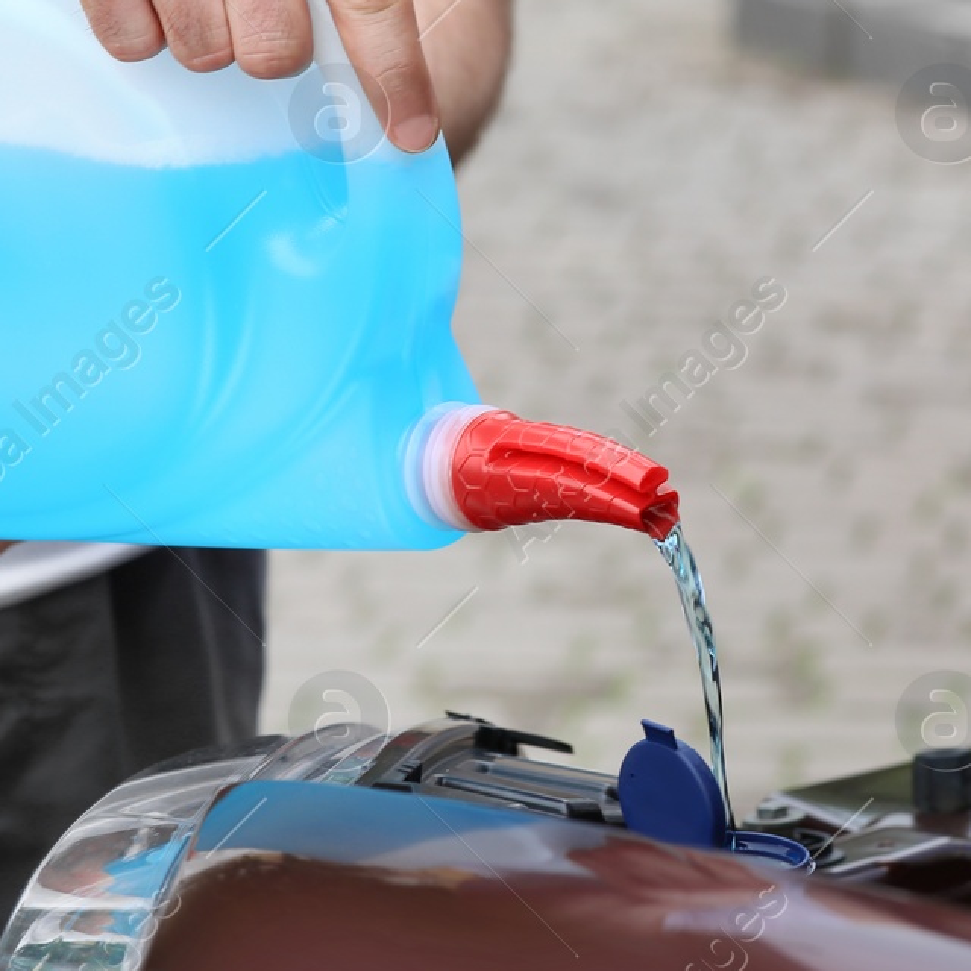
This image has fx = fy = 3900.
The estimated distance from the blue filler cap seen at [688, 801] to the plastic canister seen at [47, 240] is 0.28 metres.
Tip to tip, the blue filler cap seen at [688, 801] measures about 0.06 metres.
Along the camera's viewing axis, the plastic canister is 1.26 metres out.
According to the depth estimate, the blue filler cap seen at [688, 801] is 1.18 metres from the camera.
